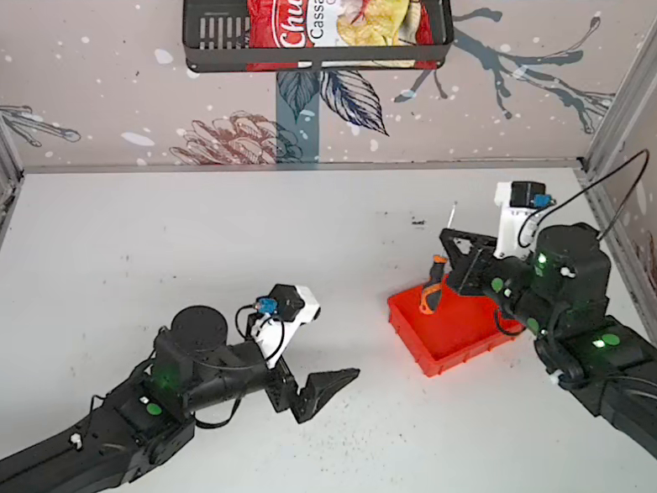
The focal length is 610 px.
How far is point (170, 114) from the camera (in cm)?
118.6
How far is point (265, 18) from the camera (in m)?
0.901
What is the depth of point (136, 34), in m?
1.029
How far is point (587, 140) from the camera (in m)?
1.226
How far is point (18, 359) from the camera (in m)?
0.973
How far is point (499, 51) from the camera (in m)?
1.092
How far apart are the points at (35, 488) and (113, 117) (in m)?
0.825
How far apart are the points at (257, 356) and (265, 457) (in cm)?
27.4
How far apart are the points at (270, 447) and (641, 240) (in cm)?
78.3
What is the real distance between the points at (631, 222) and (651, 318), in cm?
20.8
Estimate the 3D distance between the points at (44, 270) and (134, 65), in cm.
40.0
